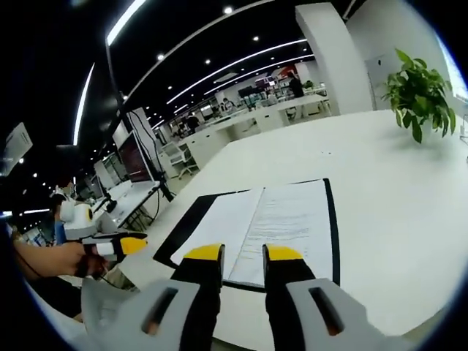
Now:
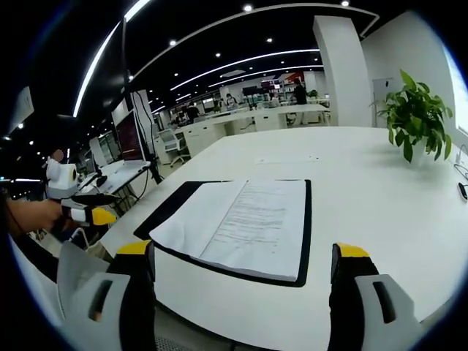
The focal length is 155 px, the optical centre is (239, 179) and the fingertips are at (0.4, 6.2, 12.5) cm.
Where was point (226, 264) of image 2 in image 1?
[257, 282]
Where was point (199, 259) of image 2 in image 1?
[228, 280]
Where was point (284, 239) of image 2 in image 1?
[314, 248]
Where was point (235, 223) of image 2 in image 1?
[260, 237]
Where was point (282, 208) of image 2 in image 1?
[306, 214]
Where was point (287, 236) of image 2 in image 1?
[315, 244]
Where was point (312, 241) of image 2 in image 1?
[341, 246]
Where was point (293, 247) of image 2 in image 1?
[324, 255]
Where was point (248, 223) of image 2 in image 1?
[274, 235]
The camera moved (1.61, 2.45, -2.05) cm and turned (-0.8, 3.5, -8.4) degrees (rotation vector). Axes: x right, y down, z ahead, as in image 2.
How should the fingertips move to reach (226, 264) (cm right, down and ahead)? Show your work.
In image 1: (257, 282)
Lens distortion: too large to triangulate
Estimated depth ≈ 24.5 cm
Right of the camera ≈ -2.4 cm
Down from the camera ≈ 15.2 cm
Offset = (right, down, depth) - fingertips = (-2.4, 15.2, 24.5) - (0.4, 6.2, 12.5) = (-2.8, 9.0, 12.0) cm
If I closed now, would that point be between the fingertips? no
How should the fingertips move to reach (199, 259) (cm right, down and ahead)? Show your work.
In image 1: (228, 280)
Lens distortion: too large to triangulate
Estimated depth ≈ 27.0 cm
Right of the camera ≈ -8.1 cm
Down from the camera ≈ 16.1 cm
Offset = (right, down, depth) - fingertips = (-8.1, 16.1, 27.0) - (0.4, 6.2, 12.5) = (-8.5, 9.9, 14.5) cm
If I closed now, would that point be between the fingertips? no
